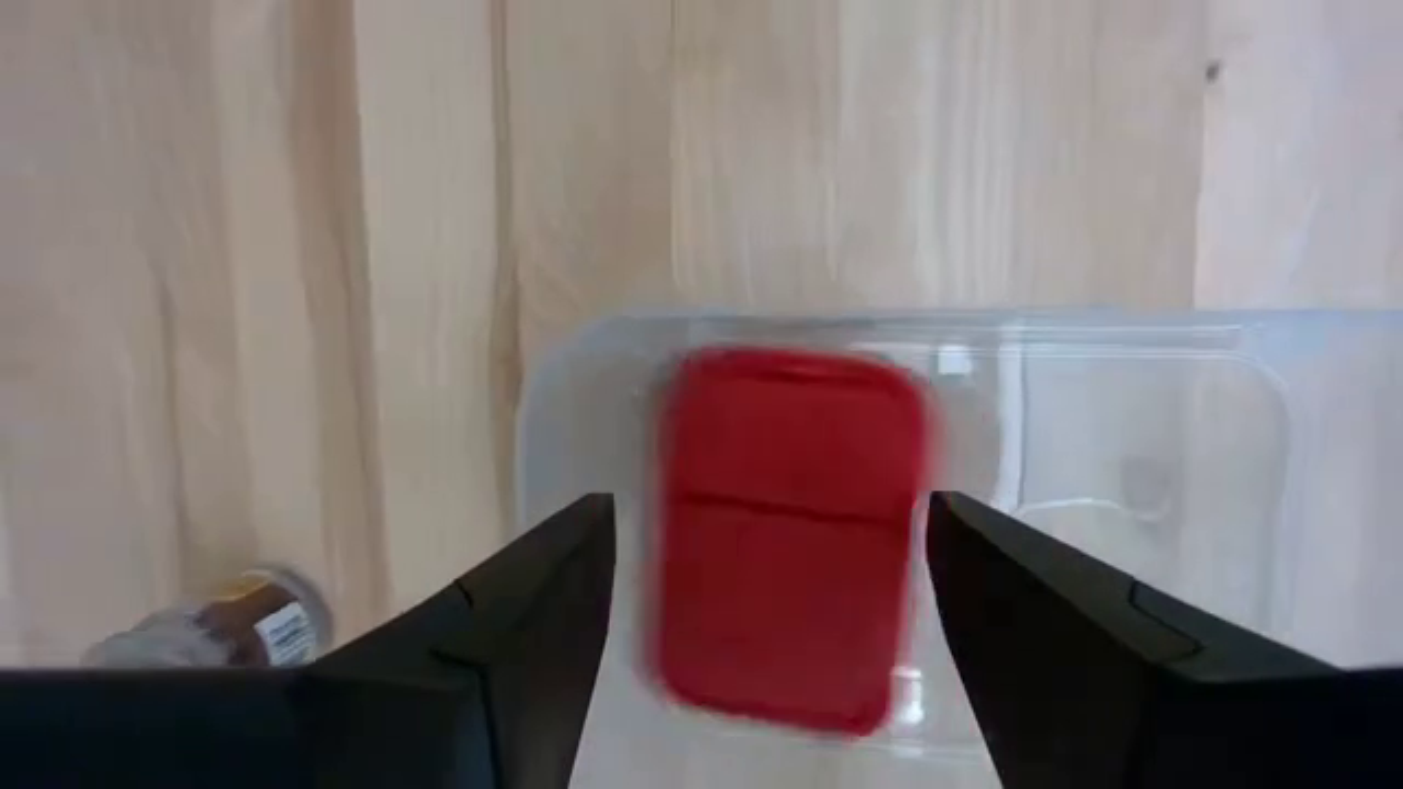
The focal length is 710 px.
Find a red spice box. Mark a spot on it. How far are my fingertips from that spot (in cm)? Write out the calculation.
Where the fingertips would meet: pixel (771, 516), depth: about 10.9 cm
Red spice box: pixel (792, 538), depth: about 12.0 cm
Ahead = object depth - fingertip depth = 12.0 - 10.9 = 1.1 cm
Right of the fingertips: about 0.5 cm
Down from the fingertips: about 0.6 cm
Total distance = sqrt(ahead^2 + right^2 + down^2) = sqrt(1.1^2 + 0.5^2 + 0.6^2) = 1.3 cm
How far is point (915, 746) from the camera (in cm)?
21.1
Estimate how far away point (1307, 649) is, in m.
0.19
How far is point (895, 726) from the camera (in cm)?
21.1
